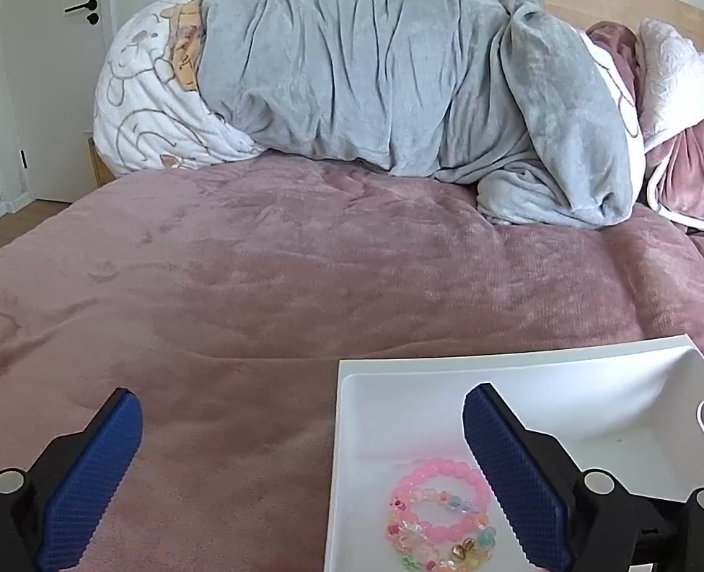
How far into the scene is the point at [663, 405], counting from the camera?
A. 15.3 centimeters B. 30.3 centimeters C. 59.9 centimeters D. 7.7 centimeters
B. 30.3 centimeters
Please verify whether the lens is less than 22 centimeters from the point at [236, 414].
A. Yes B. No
B. No
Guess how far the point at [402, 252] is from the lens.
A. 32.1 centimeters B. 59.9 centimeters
B. 59.9 centimeters
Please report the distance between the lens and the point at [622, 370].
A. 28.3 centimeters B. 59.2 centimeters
A. 28.3 centimeters
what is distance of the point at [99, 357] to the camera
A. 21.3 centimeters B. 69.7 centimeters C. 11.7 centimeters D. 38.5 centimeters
D. 38.5 centimeters
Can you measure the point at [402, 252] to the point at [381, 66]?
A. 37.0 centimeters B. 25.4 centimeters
A. 37.0 centimeters
